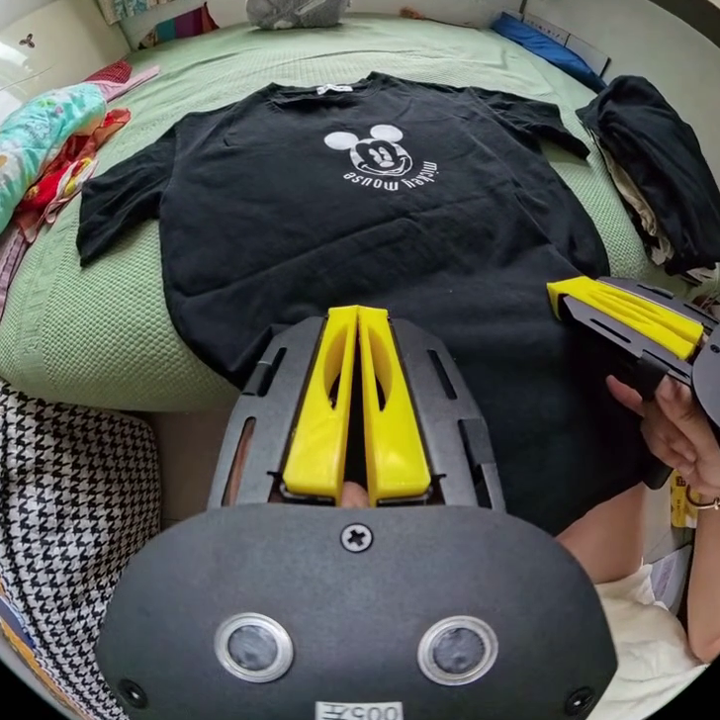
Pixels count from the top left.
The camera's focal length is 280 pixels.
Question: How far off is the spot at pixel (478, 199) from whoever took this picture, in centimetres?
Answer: Somewhere near 32.7cm.

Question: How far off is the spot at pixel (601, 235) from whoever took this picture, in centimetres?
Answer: Somewhere near 32.5cm.

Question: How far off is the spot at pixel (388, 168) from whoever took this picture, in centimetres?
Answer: Somewhere near 34.7cm.

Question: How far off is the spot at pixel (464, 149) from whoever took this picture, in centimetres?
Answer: Somewhere near 35.8cm.

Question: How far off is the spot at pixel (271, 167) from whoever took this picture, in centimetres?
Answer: Somewhere near 33.2cm.

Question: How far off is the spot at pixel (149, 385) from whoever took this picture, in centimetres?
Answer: Somewhere near 31.0cm.

